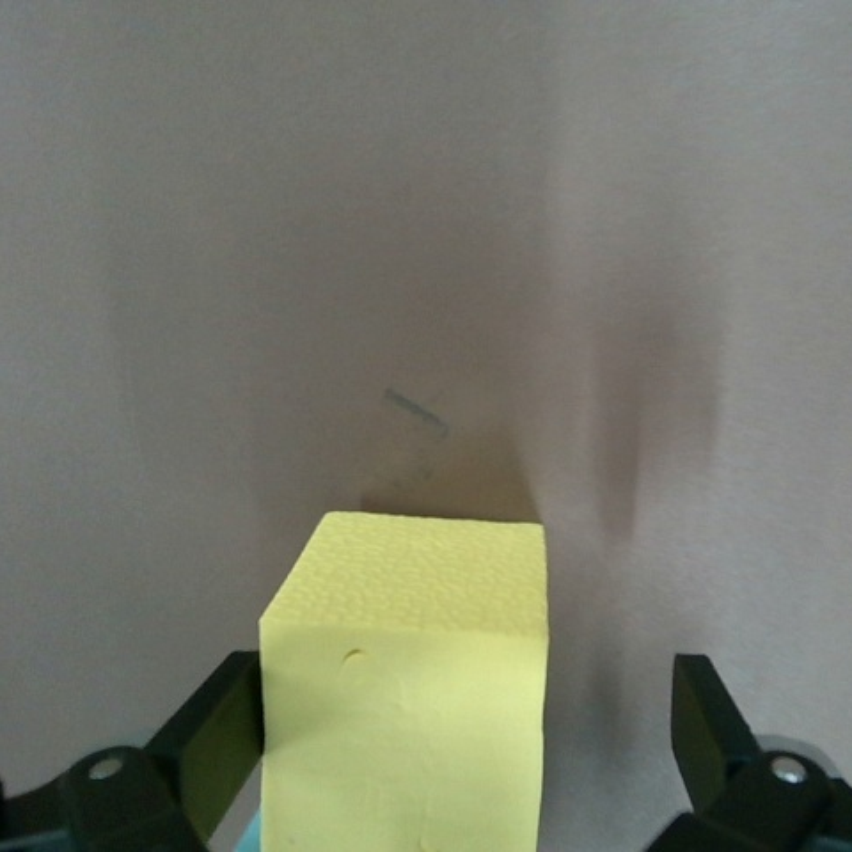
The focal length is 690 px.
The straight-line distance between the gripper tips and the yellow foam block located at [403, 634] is 1.6 in.
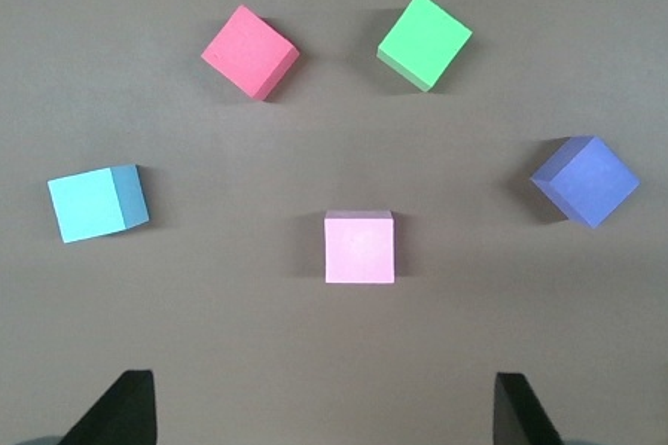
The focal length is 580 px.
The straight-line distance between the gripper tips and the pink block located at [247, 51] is 15.8 in.
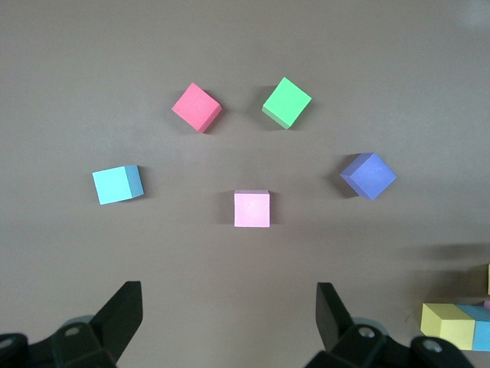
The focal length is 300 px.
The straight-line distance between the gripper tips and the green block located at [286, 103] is 16.0 in.
